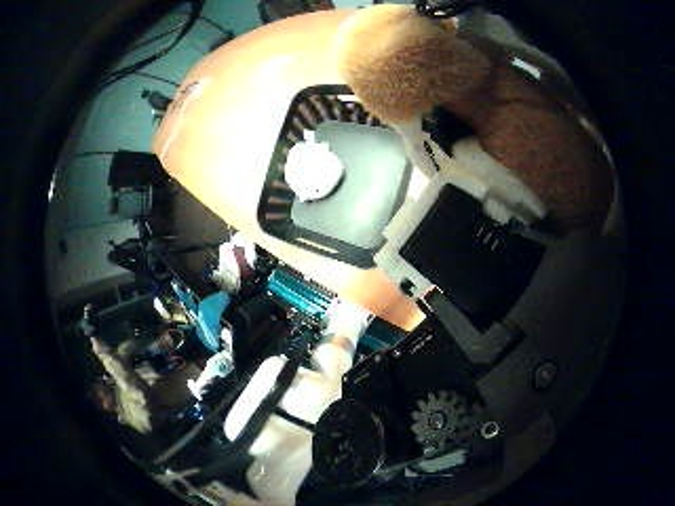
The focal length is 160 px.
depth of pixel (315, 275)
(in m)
Approx. 0.467 m
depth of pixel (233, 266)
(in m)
Approx. 1.102 m
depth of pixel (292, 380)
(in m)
Approx. 0.242 m
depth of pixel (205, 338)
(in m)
Approx. 0.512 m
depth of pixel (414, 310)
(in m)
Approx. 0.399 m
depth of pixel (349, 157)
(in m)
Approx. 0.387 m
